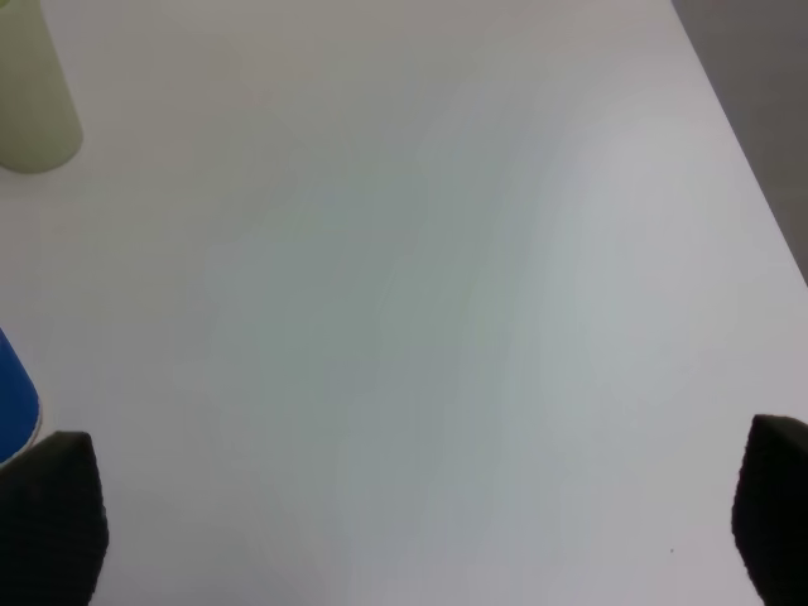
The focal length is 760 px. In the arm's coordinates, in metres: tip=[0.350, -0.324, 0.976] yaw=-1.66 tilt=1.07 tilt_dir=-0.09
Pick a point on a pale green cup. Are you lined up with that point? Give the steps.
Pale green cup: at (32, 95)
Going straight down, the gripper lands: below the picture
Offset right in the picture ~ -0.196 m
Offset up in the picture ~ 0.288 m
Picture right, in the arm's axes = (cos(yaw), sin(yaw)) = (cos(-1.66), sin(-1.66)) = (-0.089, -0.996)
Picture up, in the arm's axes = (-sin(yaw), cos(yaw)) = (0.996, -0.089)
Move = offset right * picture right + offset up * picture up = -0.196 * (-0.089, -0.996) + 0.288 * (0.996, -0.089) = (0.304, 0.170) m
New position = tip + move = (0.350, -0.324) + (0.304, 0.170) = (0.654, -0.154) m
Distance to move = sqrt(0.304**2 + 0.170**2) = 0.348 m
Lined up (within 0.02 m)? 0.348 >= 0.02, so no
